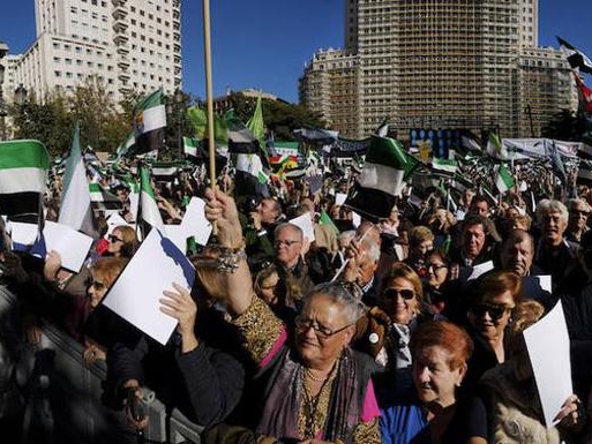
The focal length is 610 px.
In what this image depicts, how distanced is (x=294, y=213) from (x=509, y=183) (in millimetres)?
4889

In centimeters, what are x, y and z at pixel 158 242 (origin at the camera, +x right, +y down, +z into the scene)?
(-54, 8, 241)

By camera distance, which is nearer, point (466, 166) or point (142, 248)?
point (142, 248)

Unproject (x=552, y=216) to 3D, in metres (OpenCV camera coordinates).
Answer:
(1.85, -0.04, 4.48)

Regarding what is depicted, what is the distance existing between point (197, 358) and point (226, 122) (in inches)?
301

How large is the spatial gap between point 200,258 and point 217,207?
0.33 m

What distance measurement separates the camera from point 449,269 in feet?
13.4

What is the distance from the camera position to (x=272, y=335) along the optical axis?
7.44 ft

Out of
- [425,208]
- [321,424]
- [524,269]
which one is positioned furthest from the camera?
[425,208]

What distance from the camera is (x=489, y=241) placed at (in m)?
5.08

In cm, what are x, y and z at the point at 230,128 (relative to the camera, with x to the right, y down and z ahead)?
(-100, -143, 936)

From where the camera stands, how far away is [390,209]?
15.3ft

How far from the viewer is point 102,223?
24.6 ft

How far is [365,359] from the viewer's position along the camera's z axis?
7.71 feet

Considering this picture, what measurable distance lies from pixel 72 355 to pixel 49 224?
5.78ft

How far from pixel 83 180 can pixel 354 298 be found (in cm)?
288

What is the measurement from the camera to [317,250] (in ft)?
18.8

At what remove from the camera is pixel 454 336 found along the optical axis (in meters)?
2.31

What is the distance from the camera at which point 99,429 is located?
2.77 metres

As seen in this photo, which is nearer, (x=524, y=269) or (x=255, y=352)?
(x=255, y=352)

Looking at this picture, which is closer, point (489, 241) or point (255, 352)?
point (255, 352)

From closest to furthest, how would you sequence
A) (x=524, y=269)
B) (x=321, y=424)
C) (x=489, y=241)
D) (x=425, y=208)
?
(x=321, y=424) < (x=524, y=269) < (x=489, y=241) < (x=425, y=208)

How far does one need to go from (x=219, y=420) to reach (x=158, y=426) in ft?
1.02
